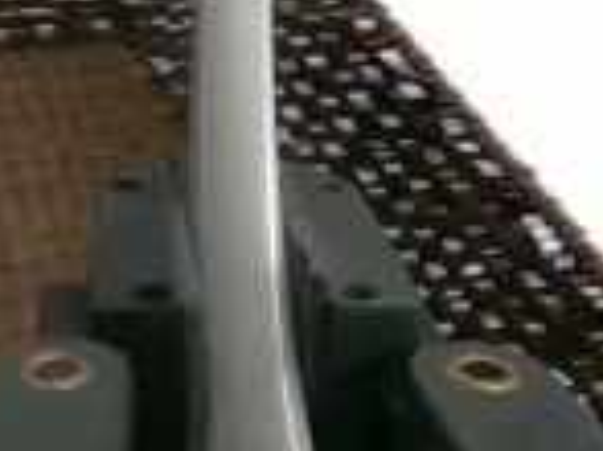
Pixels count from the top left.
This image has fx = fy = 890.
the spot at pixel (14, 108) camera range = 14.9in
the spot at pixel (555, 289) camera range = 10.5in
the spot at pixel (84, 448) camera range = 2.6in
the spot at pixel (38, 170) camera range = 14.2in
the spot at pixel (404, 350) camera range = 3.6in
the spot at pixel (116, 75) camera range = 16.6in
